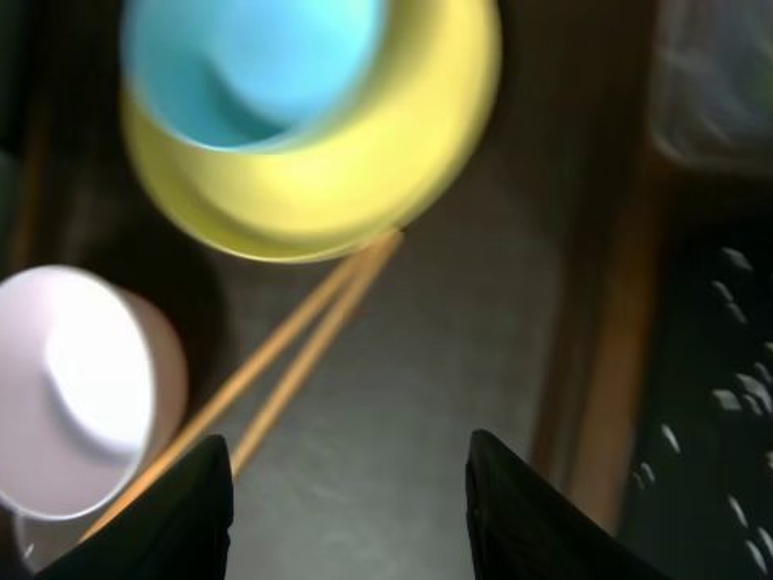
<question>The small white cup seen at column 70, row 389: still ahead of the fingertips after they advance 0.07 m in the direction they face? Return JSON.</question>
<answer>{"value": true}</answer>
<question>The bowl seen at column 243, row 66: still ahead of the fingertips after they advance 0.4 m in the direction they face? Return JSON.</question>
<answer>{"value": false}</answer>
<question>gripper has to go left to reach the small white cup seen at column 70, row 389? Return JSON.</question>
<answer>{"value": true}</answer>
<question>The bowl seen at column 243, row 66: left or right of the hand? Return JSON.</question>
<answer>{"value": "left"}</answer>
